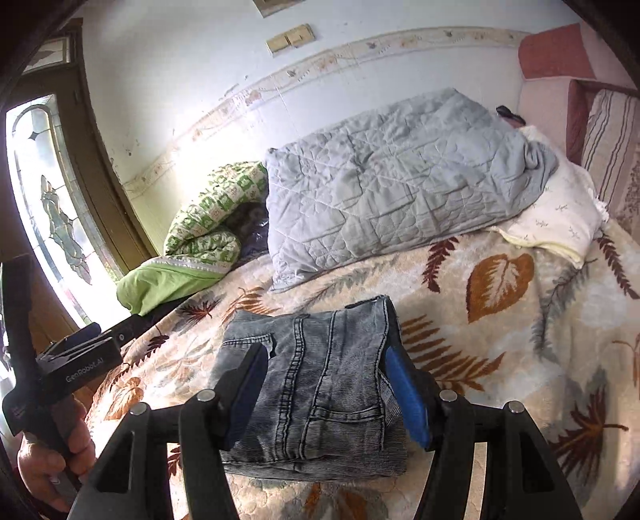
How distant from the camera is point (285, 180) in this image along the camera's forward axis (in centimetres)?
54.2

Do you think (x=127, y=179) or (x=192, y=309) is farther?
(x=127, y=179)

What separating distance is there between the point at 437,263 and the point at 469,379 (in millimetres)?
232

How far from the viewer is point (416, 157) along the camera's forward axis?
1.289ft

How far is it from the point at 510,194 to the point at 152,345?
853 mm

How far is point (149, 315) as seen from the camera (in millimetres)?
572

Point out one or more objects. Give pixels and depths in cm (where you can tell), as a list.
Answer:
- pants [328, 400]: 21.2 cm
- white pillow [552, 224]
- striped cushion [612, 144]

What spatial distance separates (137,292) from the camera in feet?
1.844

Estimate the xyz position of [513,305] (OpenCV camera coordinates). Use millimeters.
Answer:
(250, 31, 254)

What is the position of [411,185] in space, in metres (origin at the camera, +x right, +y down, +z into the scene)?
(0.150, -0.167, 0.384)

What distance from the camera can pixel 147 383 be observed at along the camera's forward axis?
0.391m

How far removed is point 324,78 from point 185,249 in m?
0.714

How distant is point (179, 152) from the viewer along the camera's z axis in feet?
2.744

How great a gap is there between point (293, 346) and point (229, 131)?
34.90 inches

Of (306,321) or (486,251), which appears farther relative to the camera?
(486,251)

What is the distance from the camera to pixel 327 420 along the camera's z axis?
0.626ft

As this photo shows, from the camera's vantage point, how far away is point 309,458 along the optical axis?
16.9cm

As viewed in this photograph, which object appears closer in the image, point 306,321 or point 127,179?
point 306,321
